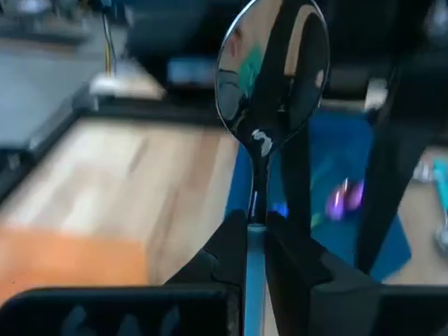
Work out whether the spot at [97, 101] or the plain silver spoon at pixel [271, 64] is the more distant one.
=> The spot at [97, 101]
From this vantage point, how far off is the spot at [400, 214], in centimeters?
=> Approximately 40.6 cm
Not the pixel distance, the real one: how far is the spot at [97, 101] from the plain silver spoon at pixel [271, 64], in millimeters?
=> Approximately 563 mm
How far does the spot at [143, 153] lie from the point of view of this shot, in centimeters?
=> Approximately 49.8 cm
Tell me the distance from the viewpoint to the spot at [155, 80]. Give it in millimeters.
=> Approximately 150 mm
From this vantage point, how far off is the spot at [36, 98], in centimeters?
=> Approximately 237.0 cm
